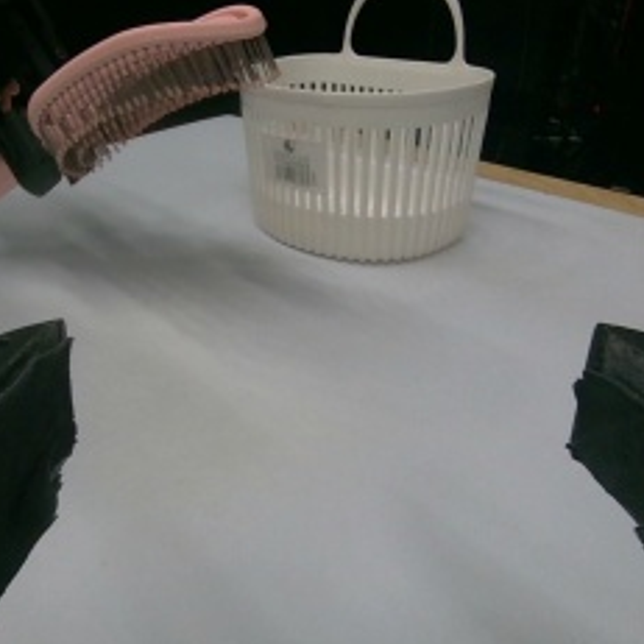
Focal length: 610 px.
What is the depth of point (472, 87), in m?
0.324
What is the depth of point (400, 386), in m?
0.269
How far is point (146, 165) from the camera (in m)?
0.566
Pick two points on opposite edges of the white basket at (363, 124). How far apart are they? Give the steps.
Actual size ~ 14.1 cm
Opposite edges: (243, 124), (483, 124)
Size in pixels = 483 - 243 = 240 px
